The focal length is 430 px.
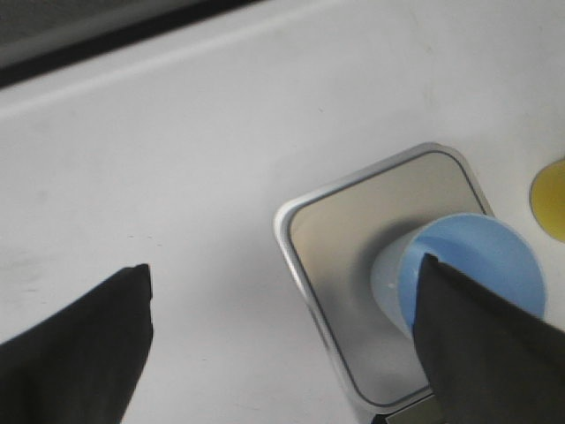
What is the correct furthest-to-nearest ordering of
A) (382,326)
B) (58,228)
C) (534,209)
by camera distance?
(534,209) > (58,228) > (382,326)

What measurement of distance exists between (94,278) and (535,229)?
0.328 m

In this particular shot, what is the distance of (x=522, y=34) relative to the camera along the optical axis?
0.359m

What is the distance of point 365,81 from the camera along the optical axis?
343mm

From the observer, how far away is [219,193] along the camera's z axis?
1.058ft

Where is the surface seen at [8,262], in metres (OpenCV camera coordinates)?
(-0.192, 0.049, 0.305)

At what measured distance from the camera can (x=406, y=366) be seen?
10.98 inches

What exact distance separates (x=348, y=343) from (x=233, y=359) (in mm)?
84

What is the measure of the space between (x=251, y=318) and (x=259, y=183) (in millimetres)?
98

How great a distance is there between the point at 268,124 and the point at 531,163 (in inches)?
8.18

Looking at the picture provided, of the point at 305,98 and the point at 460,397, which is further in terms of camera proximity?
the point at 305,98

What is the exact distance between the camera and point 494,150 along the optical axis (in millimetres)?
342

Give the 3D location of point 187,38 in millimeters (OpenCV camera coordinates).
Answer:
(-74, -120, 339)

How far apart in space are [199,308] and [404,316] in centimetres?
15.6

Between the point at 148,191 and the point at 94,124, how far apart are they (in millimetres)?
64

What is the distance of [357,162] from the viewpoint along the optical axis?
332 mm

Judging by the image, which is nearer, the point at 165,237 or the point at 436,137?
the point at 165,237

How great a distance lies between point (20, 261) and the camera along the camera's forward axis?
0.306 m

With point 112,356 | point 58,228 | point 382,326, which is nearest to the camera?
point 112,356

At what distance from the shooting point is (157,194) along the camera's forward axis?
1.047ft

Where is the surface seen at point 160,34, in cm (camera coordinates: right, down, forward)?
(-9.6, -12.3, 33.9)

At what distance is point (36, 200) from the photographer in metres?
0.312

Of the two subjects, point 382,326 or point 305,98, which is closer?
point 382,326
